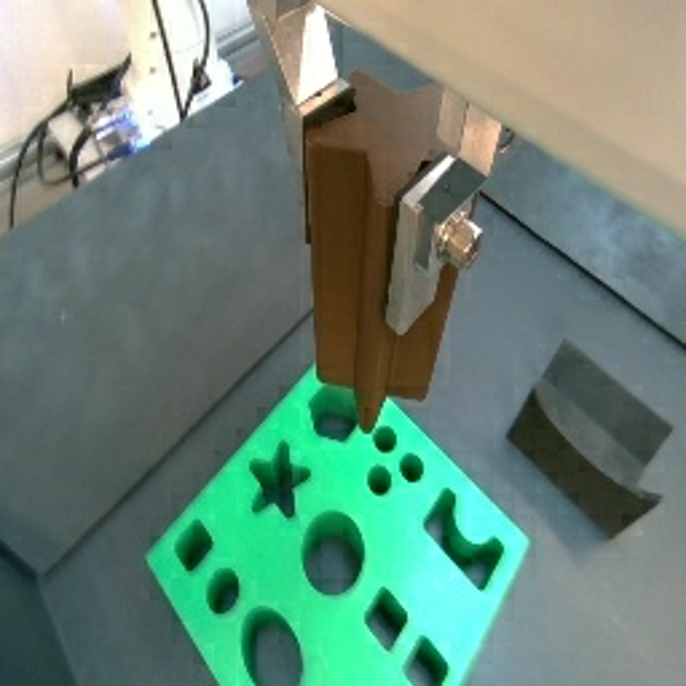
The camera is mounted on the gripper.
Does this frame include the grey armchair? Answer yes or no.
No.
Which is nearer in depth, the peg located at (365, 255) or the spot at (280, 609)? Answer in a sentence.
The peg located at (365, 255) is closer.
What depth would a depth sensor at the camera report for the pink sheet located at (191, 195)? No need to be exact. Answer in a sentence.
This image doesn't seem to have a pink sheet in it.
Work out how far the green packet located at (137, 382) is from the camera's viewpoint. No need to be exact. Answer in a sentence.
I don't see the green packet anywhere in the frame.
Depth of the spot at (172, 156) from the viewer? No need to be exact. Tell me briefly.
Somewhere near 43 centimeters.
